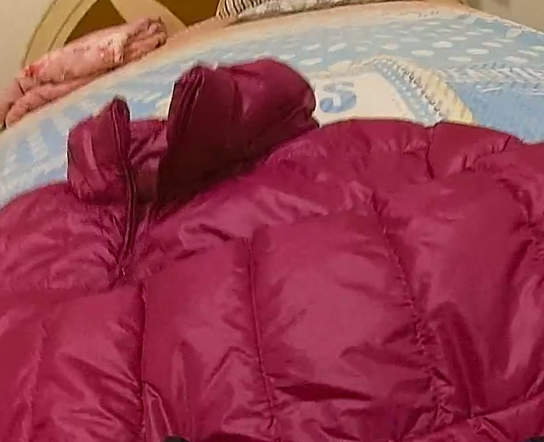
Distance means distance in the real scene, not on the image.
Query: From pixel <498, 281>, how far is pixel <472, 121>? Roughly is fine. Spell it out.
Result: twenty centimetres
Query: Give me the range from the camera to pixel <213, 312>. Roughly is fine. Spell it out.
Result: thirteen centimetres
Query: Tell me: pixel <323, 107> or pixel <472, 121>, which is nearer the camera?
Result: pixel <472, 121>
